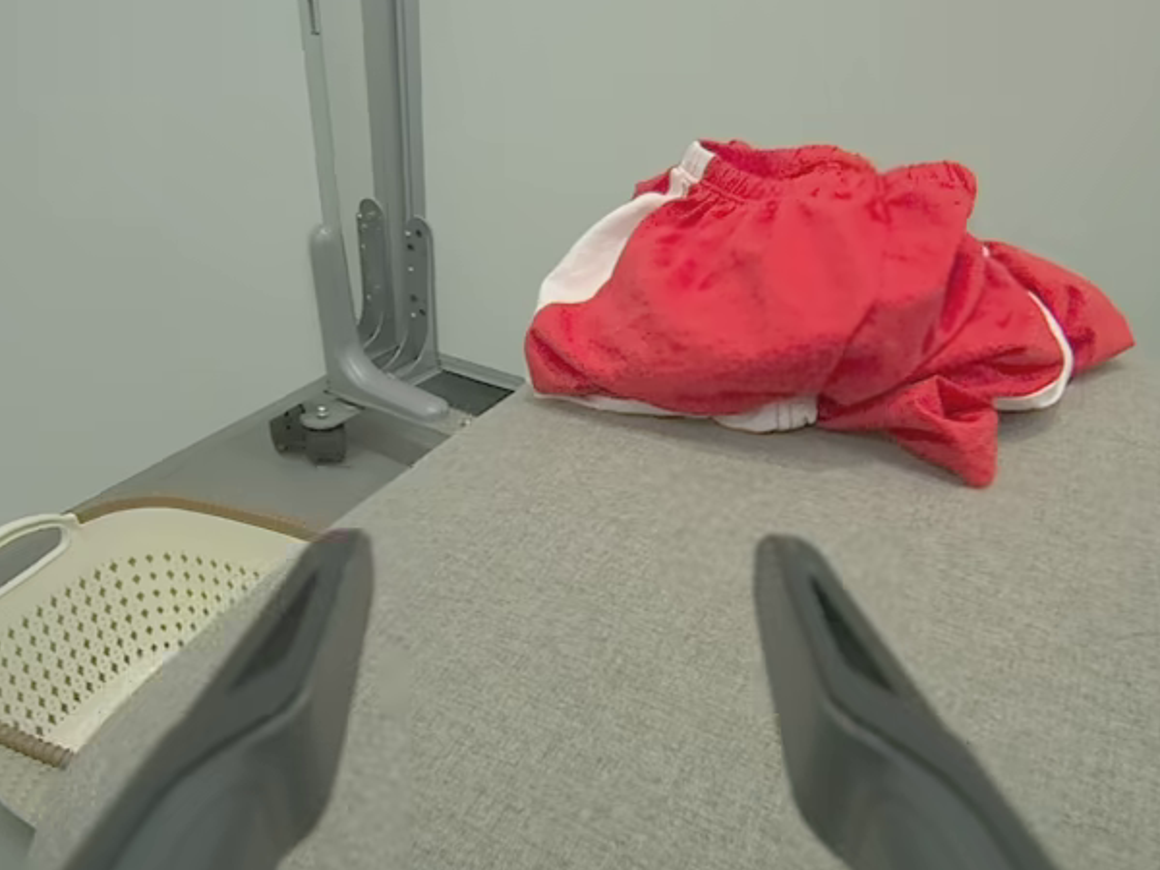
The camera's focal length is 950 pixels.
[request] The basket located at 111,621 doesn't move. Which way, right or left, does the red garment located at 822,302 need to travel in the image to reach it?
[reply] left
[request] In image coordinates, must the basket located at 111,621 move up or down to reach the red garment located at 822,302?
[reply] up
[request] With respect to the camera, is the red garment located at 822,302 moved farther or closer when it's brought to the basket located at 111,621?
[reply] farther
